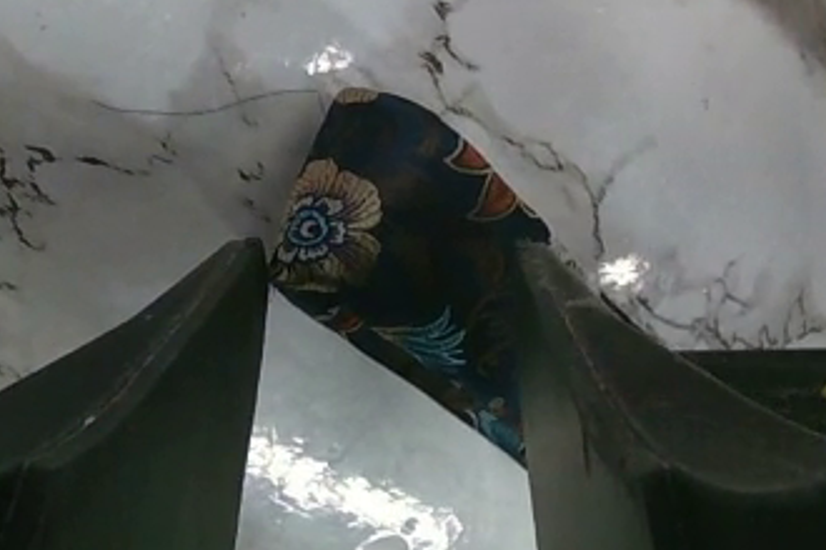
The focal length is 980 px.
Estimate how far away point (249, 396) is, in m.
0.133
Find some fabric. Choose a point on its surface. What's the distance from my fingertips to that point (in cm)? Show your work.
Where the fingertips would meet: pixel (382, 268), depth ≈ 14.9 cm
Fabric: pixel (404, 226), depth ≈ 14.7 cm
Ahead = object depth − fingertip depth = 14.7 − 14.9 = -0.2 cm
Right of the fingertips ≈ 0.3 cm
Down from the fingertips ≈ -0.7 cm
Distance = √(ahead² + right² + down²) = √((-0.2)² + 0.3² + (-0.7)²) = 0.8 cm
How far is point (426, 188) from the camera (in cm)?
14.9
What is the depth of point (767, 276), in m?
0.228
